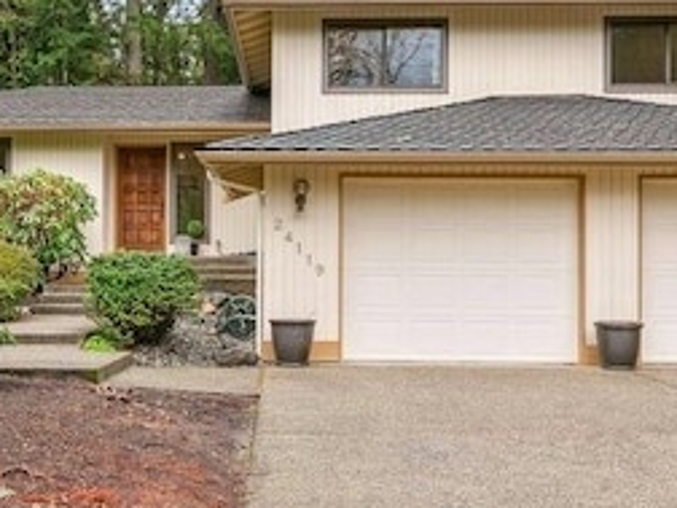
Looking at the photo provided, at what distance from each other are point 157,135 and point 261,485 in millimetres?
10342

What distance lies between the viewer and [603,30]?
12.4 m

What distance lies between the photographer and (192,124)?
14704 mm

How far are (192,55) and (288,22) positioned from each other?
1431 cm

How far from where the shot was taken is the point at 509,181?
33.5ft

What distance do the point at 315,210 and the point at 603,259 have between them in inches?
114

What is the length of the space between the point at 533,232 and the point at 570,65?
3.14 m

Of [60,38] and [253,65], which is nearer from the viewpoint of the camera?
[253,65]

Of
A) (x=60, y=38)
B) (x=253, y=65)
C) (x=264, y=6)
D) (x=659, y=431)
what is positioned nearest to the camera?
(x=659, y=431)

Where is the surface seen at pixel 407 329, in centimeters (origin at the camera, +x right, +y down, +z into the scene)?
(68, 74, 1028)

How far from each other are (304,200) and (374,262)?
3.15ft

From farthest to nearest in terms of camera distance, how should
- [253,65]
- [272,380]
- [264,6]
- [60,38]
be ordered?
[60,38] → [253,65] → [264,6] → [272,380]

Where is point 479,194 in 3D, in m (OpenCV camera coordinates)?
(1.42, -0.62, 10.22)

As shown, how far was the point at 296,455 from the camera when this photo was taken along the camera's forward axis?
6.08 metres

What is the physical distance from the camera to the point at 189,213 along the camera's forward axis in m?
15.8

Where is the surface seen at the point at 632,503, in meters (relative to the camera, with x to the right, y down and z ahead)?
(1.43, 1.20, 5.15)

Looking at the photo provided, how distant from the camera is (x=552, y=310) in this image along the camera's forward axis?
33.9 feet

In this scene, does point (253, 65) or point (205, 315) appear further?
point (253, 65)

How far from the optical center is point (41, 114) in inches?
594

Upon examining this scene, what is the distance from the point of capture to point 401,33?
12385 millimetres

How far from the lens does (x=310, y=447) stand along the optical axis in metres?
6.29

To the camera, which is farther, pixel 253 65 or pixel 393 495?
pixel 253 65

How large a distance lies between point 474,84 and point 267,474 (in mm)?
7758
